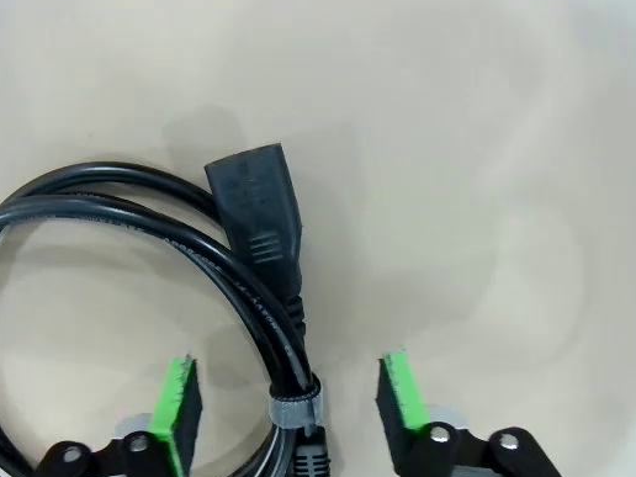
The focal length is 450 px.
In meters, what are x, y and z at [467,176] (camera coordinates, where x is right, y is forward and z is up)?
(0.056, 0.160, 0.023)

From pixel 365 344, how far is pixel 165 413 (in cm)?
8.3

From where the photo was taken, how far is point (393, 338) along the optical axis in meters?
0.17

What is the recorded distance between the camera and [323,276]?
15.7cm

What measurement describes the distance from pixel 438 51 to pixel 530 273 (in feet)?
0.32

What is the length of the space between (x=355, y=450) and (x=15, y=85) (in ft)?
0.64

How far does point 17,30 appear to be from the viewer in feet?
0.39

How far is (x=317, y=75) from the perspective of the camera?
142mm

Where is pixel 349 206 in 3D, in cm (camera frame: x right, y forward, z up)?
(1.1, 15.3, 1.1)

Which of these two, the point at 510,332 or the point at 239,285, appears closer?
the point at 239,285

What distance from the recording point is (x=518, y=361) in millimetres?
183

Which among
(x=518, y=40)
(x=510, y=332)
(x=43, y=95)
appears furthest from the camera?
(x=510, y=332)

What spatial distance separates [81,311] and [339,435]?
11.3 cm

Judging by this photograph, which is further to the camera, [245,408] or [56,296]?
[245,408]

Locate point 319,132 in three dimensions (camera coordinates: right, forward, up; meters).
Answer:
(0.001, 0.146, 0.035)

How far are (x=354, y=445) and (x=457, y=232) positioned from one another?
0.321ft

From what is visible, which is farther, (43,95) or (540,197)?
(540,197)

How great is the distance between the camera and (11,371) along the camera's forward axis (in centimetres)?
14.1

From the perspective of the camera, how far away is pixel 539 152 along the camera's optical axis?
16.4 cm

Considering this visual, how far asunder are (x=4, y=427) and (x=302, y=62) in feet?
0.62

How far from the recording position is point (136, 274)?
5.66 inches

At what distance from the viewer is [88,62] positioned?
12.6cm

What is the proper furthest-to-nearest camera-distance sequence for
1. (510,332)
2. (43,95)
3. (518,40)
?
(510,332)
(518,40)
(43,95)
